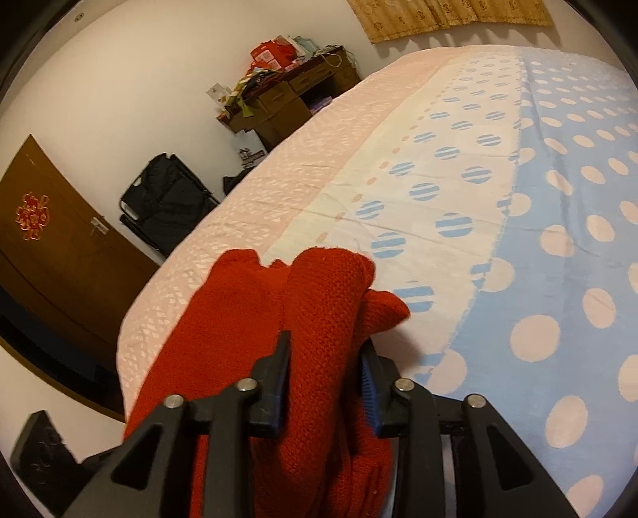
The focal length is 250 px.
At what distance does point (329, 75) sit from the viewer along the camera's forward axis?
146.1 centimetres

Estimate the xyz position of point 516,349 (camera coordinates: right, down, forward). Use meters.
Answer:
(0.101, 0.039, 0.093)

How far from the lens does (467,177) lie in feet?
0.591

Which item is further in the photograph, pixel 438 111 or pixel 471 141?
pixel 438 111

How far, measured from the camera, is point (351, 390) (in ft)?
0.302

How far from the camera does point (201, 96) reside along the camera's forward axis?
1360mm

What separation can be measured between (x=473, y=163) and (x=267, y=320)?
0.232 m

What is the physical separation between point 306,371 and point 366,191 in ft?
0.679

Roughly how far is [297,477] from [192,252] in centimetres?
40.1

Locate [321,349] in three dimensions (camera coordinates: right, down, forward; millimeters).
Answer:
(0, 27, 84)

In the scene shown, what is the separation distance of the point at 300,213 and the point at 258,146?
1.623 meters

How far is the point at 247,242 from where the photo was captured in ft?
0.979

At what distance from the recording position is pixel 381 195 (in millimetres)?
227

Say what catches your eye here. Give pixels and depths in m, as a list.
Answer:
- black chair [168,199]: 1.380 m
- bed [518,199]: 0.138 m
- garment [319,319]: 0.090 m

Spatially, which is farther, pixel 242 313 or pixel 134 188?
pixel 134 188

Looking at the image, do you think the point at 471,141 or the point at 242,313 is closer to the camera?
the point at 242,313

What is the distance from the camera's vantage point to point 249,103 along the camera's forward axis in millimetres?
1228

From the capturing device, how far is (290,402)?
7.6cm
